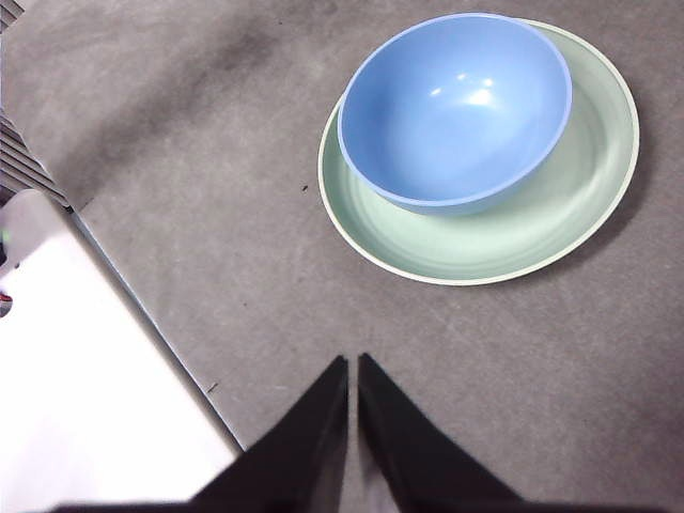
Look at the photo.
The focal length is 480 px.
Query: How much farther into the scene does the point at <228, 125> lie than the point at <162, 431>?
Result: about 93mm
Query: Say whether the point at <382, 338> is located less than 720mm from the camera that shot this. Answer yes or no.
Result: yes
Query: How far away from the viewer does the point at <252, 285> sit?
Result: about 349mm
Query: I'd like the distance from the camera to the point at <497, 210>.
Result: about 309mm
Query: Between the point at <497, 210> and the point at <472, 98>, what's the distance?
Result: about 85mm
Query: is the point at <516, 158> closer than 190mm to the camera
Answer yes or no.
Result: no
